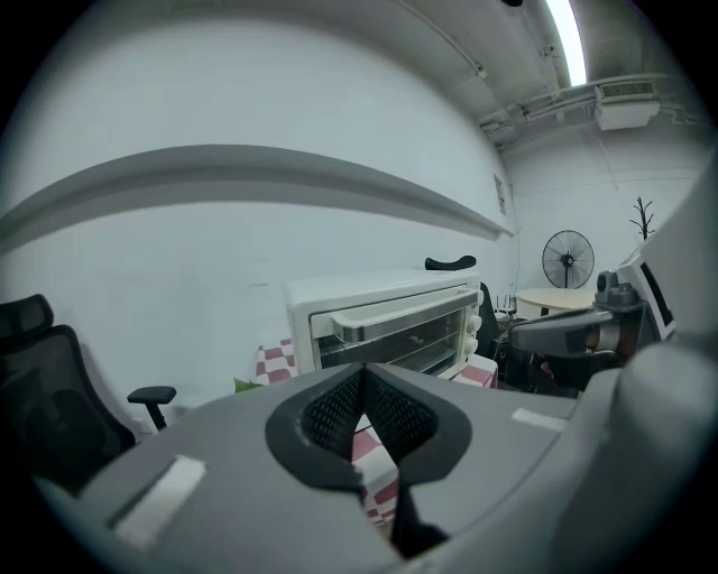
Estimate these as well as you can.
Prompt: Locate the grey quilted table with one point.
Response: No grey quilted table in view, so I can't say.

Prompt: The surface at (502,261) and the oven at (393,326): distance? No need to be exact.
Response: About 256 cm.

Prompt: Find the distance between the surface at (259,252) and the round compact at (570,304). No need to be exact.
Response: I can't see the round compact here.

